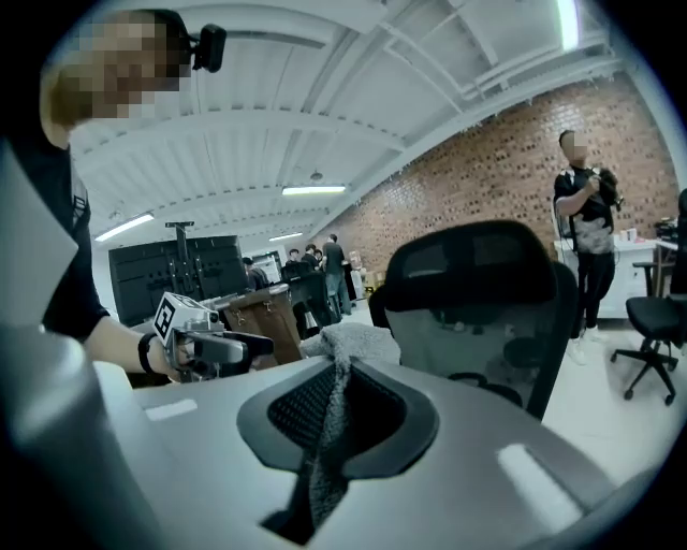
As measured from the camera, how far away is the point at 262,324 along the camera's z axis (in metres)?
0.61

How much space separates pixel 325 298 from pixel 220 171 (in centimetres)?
235.2

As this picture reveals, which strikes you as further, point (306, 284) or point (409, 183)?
point (409, 183)

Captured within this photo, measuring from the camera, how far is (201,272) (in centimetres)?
101.7

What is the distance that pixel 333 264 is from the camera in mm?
2963

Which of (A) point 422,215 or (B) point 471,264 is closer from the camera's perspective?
(B) point 471,264

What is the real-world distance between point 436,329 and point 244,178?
305.5 centimetres

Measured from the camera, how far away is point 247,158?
1738mm

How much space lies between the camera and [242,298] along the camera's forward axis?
0.56 meters

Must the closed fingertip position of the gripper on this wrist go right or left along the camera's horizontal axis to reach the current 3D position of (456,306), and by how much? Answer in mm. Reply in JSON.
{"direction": "right", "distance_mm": 257}

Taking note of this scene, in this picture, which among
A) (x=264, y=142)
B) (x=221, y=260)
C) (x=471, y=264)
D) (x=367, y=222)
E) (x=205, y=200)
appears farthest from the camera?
(x=367, y=222)

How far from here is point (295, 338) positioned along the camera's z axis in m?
0.68

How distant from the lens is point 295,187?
2.24m

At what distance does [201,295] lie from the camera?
102.4 centimetres

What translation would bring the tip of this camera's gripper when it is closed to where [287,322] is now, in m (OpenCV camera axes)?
(-0.246, 0.159, 0.562)

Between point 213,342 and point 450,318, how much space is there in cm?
44.1

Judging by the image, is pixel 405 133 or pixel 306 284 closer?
pixel 306 284

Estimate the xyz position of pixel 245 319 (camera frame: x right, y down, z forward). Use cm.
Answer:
(-39.2, 17.8, 56.5)

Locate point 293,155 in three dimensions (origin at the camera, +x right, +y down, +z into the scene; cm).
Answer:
(-75.8, -176.3, 201.1)

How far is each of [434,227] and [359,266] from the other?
6.320 feet

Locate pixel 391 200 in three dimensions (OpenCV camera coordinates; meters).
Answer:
(0.838, -1.340, 2.709)

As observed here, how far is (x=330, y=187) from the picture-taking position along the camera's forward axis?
2557 mm

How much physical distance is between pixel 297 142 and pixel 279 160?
427 mm

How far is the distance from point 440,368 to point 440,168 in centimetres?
257.2

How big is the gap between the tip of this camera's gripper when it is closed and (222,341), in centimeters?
14.6

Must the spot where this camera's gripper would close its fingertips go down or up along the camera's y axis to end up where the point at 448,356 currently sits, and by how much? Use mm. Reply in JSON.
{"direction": "down", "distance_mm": 153}

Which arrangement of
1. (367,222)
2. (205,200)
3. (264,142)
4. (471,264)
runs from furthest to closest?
(367,222) → (205,200) → (264,142) → (471,264)
